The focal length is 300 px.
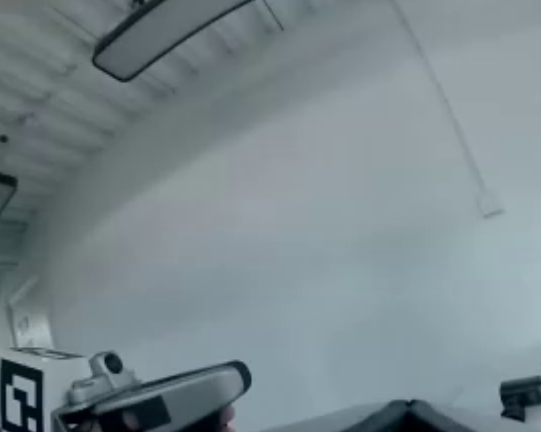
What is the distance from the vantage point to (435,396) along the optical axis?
87.9cm

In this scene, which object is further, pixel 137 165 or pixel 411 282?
pixel 137 165

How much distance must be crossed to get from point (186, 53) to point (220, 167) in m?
0.672

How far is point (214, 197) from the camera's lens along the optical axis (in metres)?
1.550

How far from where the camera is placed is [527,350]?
2.394 feet

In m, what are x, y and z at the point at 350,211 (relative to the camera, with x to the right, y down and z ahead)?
(0.308, -0.020, 1.181)

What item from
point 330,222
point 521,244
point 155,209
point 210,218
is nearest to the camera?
point 521,244

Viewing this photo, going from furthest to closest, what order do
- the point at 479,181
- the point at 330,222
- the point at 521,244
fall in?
the point at 330,222 > the point at 479,181 > the point at 521,244

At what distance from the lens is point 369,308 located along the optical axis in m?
1.075

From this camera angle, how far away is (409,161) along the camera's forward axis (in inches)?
43.18

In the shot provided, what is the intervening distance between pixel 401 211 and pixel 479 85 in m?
0.638

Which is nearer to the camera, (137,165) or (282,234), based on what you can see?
(282,234)

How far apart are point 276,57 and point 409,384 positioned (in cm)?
163.1

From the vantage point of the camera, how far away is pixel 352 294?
3.667ft

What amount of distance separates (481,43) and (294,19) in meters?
0.945

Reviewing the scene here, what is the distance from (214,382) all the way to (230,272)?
1240mm

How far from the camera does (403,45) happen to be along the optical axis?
121.4cm

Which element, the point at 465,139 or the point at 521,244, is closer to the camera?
the point at 521,244

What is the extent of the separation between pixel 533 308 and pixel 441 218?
1.620 ft

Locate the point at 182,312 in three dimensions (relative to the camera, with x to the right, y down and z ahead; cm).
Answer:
(-45.2, 45.6, 154.8)

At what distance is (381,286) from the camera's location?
3.496ft

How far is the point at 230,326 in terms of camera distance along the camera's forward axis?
4.546 ft

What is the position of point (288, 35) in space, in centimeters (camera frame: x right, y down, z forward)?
(3.5, -93.3, 154.7)
